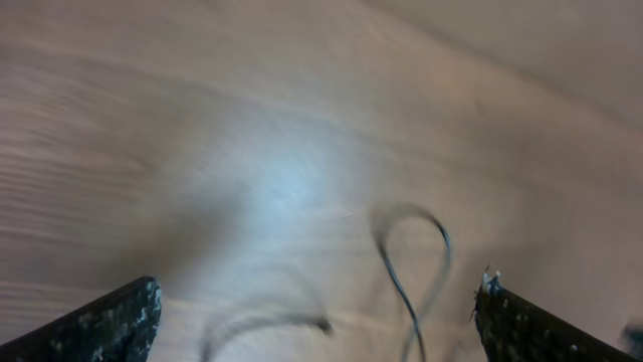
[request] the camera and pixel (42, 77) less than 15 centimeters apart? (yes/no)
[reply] No.
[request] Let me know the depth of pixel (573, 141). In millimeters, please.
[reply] ~529 millimeters.
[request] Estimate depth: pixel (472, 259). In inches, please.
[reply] ~17.5 inches.
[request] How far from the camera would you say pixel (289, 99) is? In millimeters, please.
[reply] ~367 millimeters.
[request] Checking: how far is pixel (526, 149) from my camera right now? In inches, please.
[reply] ~19.3 inches.
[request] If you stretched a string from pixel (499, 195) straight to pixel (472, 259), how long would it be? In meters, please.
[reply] ~0.103 meters.
